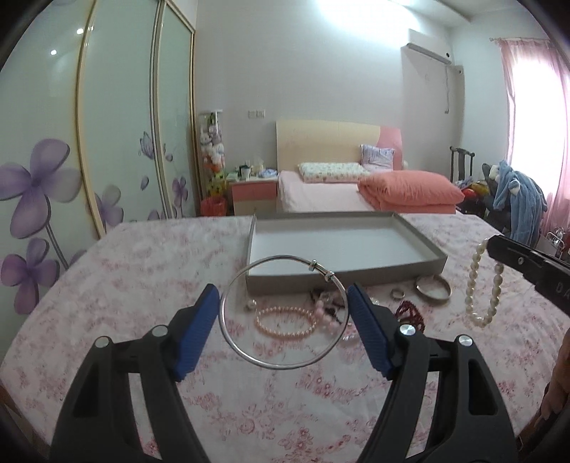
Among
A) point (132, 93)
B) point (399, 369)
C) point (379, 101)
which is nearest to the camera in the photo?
point (399, 369)

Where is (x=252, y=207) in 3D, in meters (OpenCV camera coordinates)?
(-0.312, -0.248, 2.135)

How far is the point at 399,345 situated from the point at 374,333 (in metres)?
0.014

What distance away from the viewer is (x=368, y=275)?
0.955 ft

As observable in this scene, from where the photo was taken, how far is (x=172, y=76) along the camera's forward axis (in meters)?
1.343

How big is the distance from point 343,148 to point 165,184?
1.798 metres

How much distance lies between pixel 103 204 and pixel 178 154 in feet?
3.507

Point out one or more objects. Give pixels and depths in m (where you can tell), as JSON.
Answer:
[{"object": "grey tray", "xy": [438, 262], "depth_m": 0.295}, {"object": "thin silver bangle", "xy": [249, 353]}, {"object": "dark red bead bracelet", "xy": [409, 312]}, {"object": "wide silver cuff", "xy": [433, 289], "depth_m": 0.277}, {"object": "pink bead necklace", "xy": [326, 317]}, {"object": "orange quilt", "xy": [409, 192], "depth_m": 1.192}]

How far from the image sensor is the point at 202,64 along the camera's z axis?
172.3 centimetres

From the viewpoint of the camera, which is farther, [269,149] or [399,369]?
[269,149]

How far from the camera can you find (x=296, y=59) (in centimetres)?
179.0

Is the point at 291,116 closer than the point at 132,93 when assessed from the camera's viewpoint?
No

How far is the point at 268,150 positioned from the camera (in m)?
2.227

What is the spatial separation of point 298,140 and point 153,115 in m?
1.439

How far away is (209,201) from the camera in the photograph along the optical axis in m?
2.110

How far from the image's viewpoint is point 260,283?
0.935 ft

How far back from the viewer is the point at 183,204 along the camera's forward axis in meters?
1.846

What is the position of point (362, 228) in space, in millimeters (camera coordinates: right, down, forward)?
(172, -8, 463)
